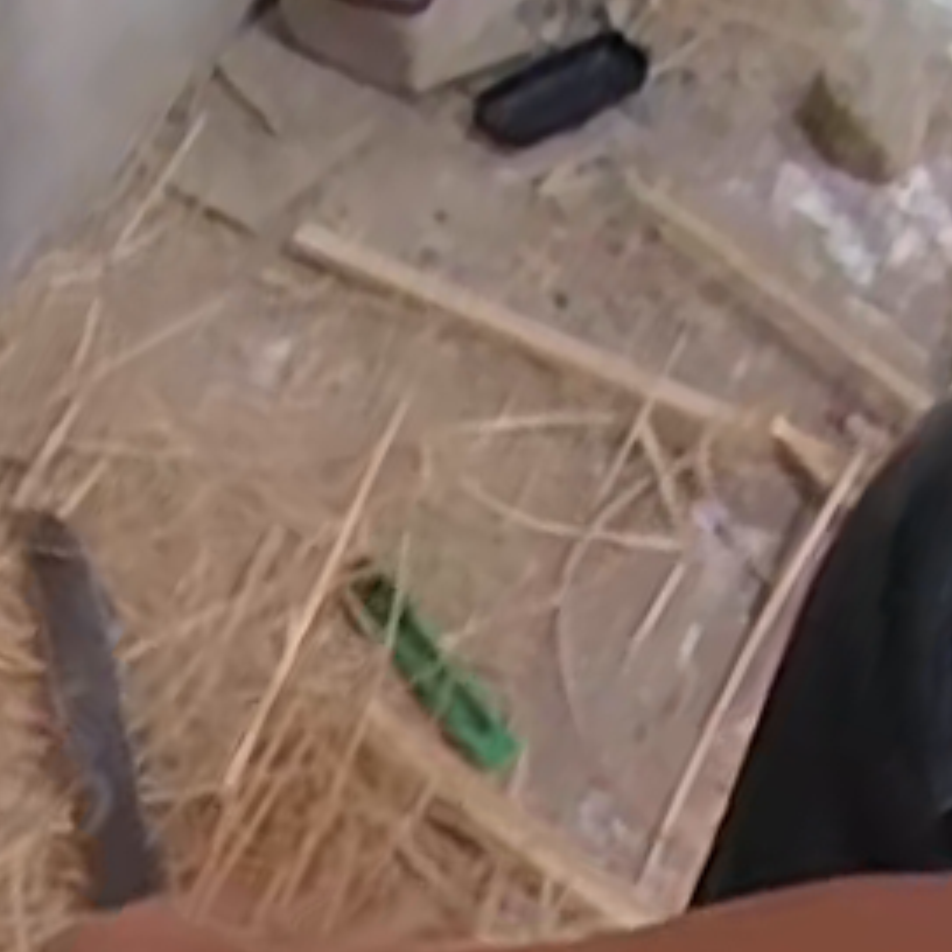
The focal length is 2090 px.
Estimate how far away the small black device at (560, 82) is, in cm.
130.1
